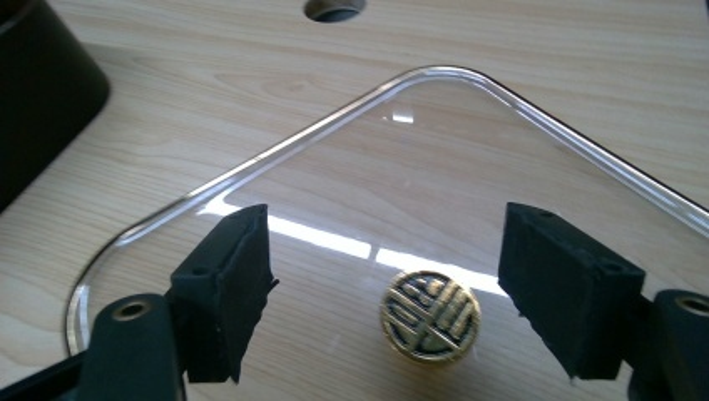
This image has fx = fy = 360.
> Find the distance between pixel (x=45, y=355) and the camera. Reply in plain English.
The camera is 15.6cm from pixel (x=45, y=355).
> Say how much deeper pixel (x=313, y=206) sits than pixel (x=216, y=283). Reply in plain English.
11.8cm behind.
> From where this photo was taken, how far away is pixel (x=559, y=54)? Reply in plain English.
That's 23.0cm.
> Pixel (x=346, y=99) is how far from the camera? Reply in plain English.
Estimated at 22.6cm.
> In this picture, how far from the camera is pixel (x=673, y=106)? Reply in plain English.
Its depth is about 19.9cm.
